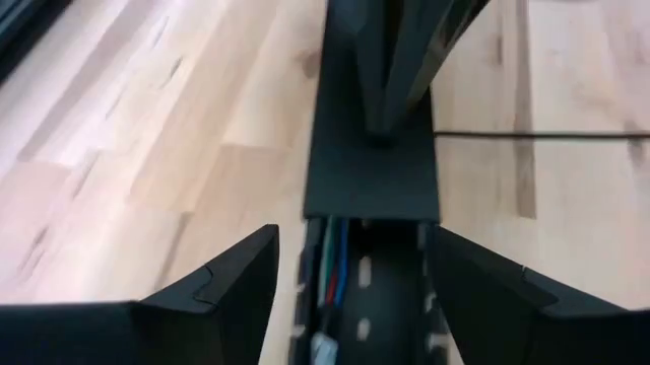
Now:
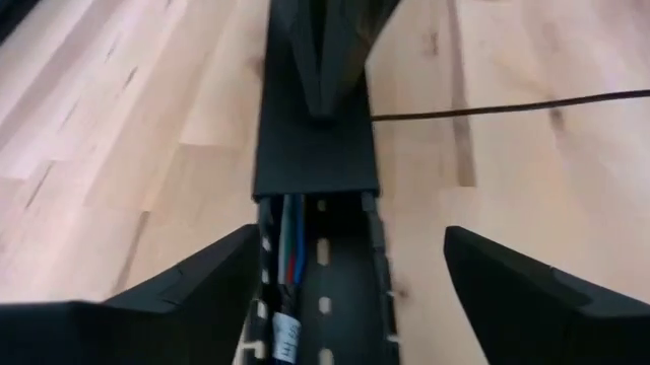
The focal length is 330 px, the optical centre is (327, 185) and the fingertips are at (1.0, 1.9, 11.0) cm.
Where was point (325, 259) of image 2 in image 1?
[367, 279]
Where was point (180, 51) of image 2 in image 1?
[228, 40]
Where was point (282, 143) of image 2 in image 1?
[336, 160]
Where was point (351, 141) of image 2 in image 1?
[412, 165]
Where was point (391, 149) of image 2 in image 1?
[446, 170]
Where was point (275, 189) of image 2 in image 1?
[327, 210]
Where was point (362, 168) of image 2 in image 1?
[422, 197]
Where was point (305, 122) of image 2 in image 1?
[362, 136]
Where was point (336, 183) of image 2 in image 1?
[393, 209]
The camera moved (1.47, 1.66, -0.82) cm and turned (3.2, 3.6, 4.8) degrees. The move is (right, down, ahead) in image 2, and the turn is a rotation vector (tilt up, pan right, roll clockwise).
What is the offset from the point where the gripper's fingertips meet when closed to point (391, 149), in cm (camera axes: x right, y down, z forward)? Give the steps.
Match in image 1: (446, 170)
Lens distortion: small
Corrected for the turn = (446, 170) rotated by (-3.2, -3.6, -4.8) degrees = (422, 180)
Parallax in x = 422 − 391 = 31 px
Pixels from centre = 422 − 327 = 95 px
Depth = (focal length × move right − pixels from centre × move ahead) ÷ parallax = (330 × 1.47 − 95 × (-0.82)) ÷ 31 = (485.1 − (-77.9)) ÷ 31 = 563 ÷ 31 = 18.2 cm
Right of the camera = (x − centre x) × depth ÷ focal length = (391 − 327) × 18.2 ÷ 330 = 3.5 cm
Down from the camera = (y − centre y) × depth ÷ focal length = (149 − 185) × 18.2 ÷ 330 = -2.0 cm
Offset = (right, down, depth) − fingertips = (3.5, -2.0, 18.2) − (1.0, 1.9, 11.0) = (2.5, -3.9, 7.2) cm
Between the fingers? no
